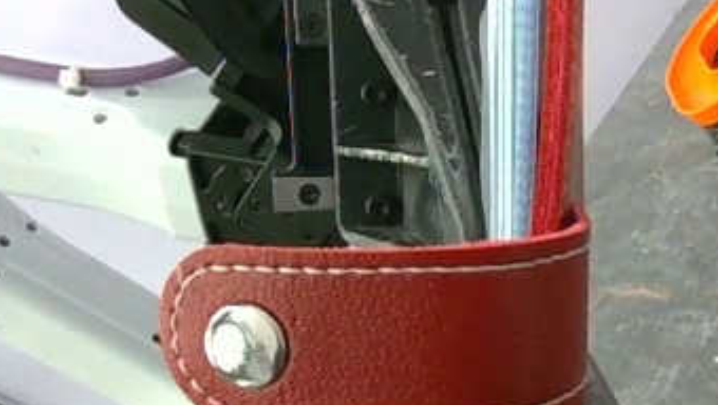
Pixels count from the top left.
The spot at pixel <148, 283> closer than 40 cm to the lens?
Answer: nope
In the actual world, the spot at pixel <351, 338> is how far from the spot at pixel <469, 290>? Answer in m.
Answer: The distance is about 0.013 m.
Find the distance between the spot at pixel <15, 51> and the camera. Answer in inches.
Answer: Roughly 31.4 in.
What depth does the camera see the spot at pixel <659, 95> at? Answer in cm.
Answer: It's roughly 66.1 cm from the lens.
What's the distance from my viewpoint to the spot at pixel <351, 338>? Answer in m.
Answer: Approximately 0.095 m.
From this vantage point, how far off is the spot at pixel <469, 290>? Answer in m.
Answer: The spot at pixel <469, 290> sits about 0.094 m away.
